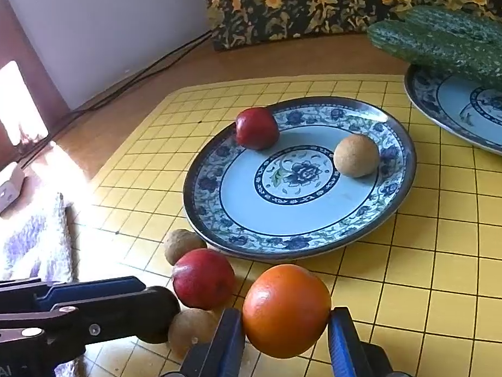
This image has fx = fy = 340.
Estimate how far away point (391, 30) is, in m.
0.233
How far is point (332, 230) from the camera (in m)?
0.176
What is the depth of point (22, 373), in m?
0.068
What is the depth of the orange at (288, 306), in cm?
11.7
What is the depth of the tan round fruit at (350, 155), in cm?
19.6
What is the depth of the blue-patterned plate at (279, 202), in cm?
20.7
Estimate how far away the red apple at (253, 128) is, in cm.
23.5
